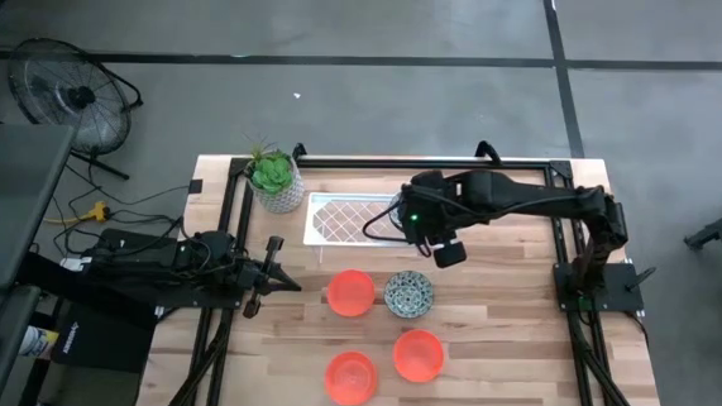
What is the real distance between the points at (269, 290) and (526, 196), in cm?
55.6
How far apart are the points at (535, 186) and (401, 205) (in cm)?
22.0
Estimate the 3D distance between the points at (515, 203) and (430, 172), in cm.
21.4
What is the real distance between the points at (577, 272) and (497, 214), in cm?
38.4
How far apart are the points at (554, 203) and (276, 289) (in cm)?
58.3
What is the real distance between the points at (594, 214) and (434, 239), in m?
0.297
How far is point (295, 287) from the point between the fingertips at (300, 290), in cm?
1.4
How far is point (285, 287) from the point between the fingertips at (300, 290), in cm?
3.3
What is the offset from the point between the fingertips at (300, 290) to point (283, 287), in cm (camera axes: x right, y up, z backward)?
-3.3, 0.7, 1.2
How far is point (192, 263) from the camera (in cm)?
82.5
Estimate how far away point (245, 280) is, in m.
0.801
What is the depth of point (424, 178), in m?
0.781
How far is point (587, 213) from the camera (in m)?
0.636
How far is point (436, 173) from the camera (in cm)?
78.9
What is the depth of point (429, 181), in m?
0.783
